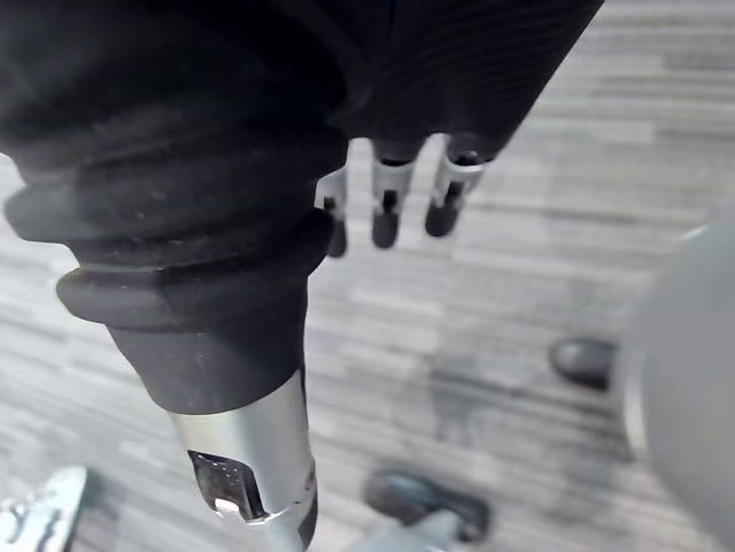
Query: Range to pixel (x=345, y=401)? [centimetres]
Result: 60.8 cm
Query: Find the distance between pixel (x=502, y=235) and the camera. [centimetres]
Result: 57.8 cm
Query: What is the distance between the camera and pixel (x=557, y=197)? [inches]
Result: 22.2 in
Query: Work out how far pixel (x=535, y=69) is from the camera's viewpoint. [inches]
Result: 2.9 in
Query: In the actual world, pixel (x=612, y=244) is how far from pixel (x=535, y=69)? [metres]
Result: 0.573 m
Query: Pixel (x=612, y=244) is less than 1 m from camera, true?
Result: yes
